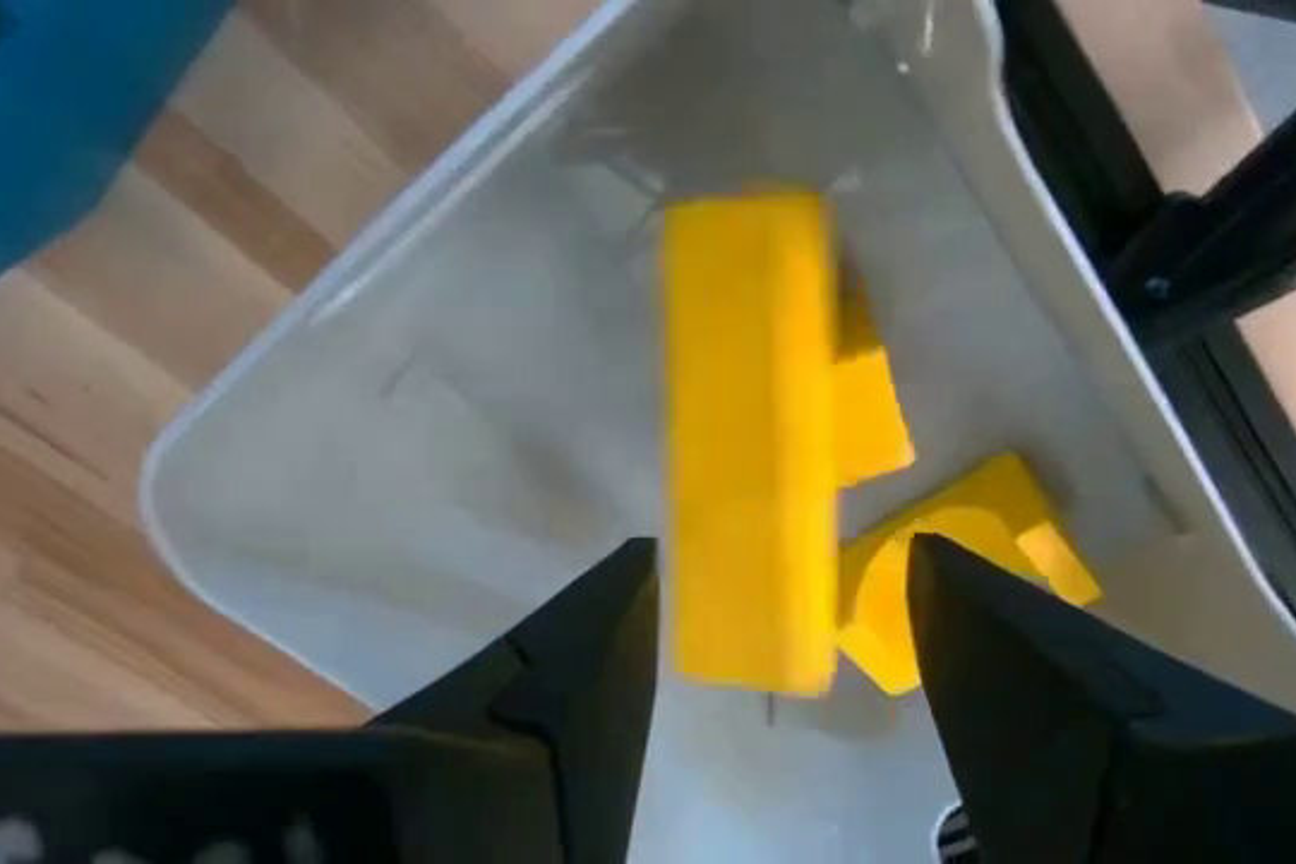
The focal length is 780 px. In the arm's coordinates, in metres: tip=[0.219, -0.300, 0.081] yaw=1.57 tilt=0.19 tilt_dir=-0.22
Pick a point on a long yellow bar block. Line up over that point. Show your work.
Long yellow bar block: pixel (752, 433)
Spot straight below the gripper: (784, 444)
Offset right in the image ≈ -0.006 m
Offset up in the image ≈ 0.001 m
Image right, in the arm's axes = (cos(yaw), sin(yaw)) = (cos(1.57), sin(1.57)) = (0.001, 1.000)
Image up, in the arm's axes = (-sin(yaw), cos(yaw)) = (-1.000, 0.001)
Move = offset right · image right + offset up · image up = -0.006 · (0.001, 1.000) + 0.001 · (-1.000, 0.001) = (-0.001, -0.006) m
New position = tip + move = (0.219, -0.300) + (-0.001, -0.006) = (0.218, -0.306) m
Length of the move = √((-0.001)² + (-0.006)²) = 0.006 m
Lined up before the move (within 0.02 m)? 0.006 < 0.02, so yes
